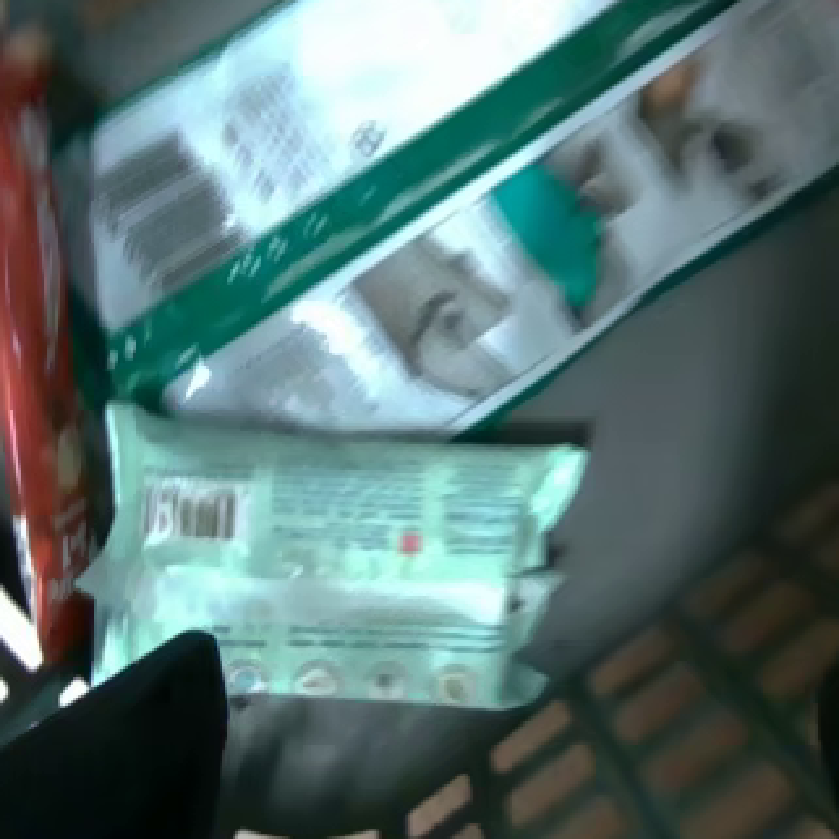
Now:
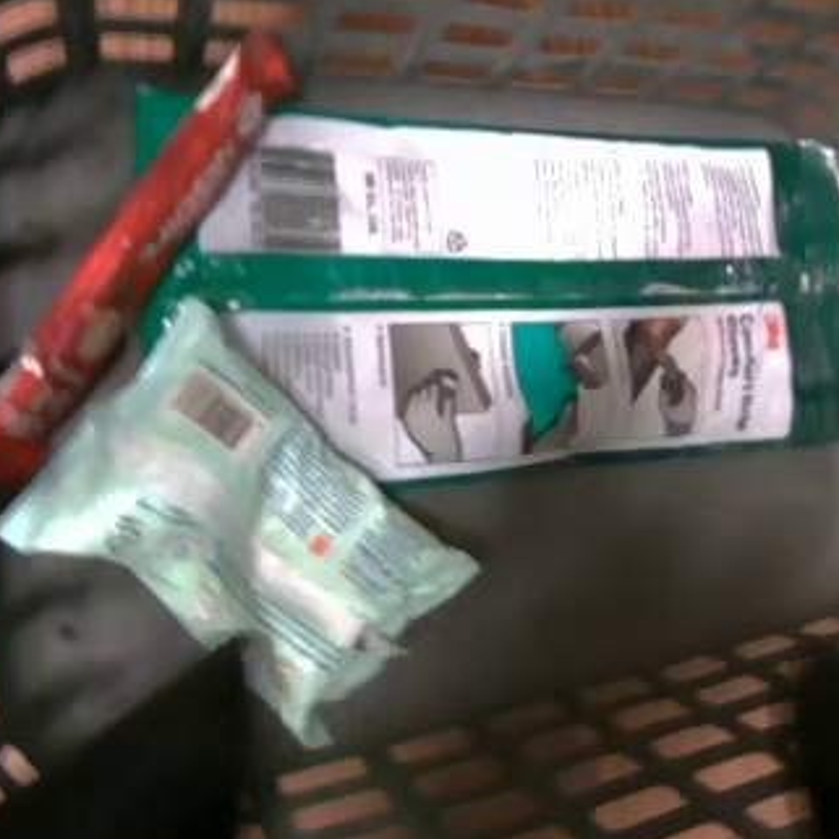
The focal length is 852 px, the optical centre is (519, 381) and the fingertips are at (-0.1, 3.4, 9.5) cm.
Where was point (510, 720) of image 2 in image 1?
[704, 591]
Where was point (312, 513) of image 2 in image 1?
[376, 520]
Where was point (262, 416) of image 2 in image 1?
[243, 483]
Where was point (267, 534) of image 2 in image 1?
[352, 568]
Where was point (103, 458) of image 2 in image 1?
[124, 614]
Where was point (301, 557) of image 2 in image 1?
[399, 566]
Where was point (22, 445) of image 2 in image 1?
[73, 605]
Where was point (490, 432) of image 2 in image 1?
[527, 332]
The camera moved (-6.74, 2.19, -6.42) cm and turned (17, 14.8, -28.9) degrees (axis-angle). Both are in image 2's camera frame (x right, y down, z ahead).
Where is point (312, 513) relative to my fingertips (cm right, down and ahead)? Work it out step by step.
Same point in image 1: (376, 520)
Lens distortion: small
With the camera's turn undone = (376, 520) rotated by (-17, -14.8, 28.9) degrees = (-13, 649)
Parallax in x = -13 - 312 = -325 px
Pixels from centre = -13 - 519 = -532 px
Depth = (focal length × move right - pixels from centre × move ahead) / parallax = (852 × (-6.74) - (-532) × (-6.42)) / (-325) = (-5742.48 - 3415.44) / (-325) = -9157.92 / (-325) = 28.2 cm
Right of the camera = (x - centre x) × depth / focal length = (312 - 519) × 28.2 / 852 = -6.9 cm
Down from the camera = (y - centre y) × depth / focal length = (513 - 381) × 28.2 / 852 = 4.4 cm
Offset = (right, down, depth) - fingertips = (-6.9, 4.4, 28.2) - (-0.1, 3.4, 9.5) = (-6.8, 1.0, 18.7) cm
Between the fingers? no
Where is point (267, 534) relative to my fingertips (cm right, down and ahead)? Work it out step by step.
Same point in image 1: (352, 568)
Lens distortion: small
With the camera's turn undone = (352, 568) rotated by (-17, -14.8, 28.9) degrees = (-79, 691)
Parallax in x = -79 - 267 = -346 px
Pixels from centre = -79 - 519 = -598 px
Depth = (focal length × move right - pixels from centre × move ahead) / parallax = (852 × (-6.74) - (-598) × (-6.42)) / (-346) = (-5742.48 - 3839.16) / (-346) = -9581.64 / (-346) = 27.7 cm
Right of the camera = (x - centre x) × depth / focal length = (267 - 519) × 27.7 / 852 = -8.2 cm
Down from the camera = (y - centre y) × depth / focal length = (534 - 381) × 27.7 / 852 = 5.0 cm
Offset = (right, down, depth) - fingertips = (-8.2, 5.0, 27.7) - (-0.1, 3.4, 9.5) = (-8.1, 1.6, 18.2) cm
Between the fingers? no
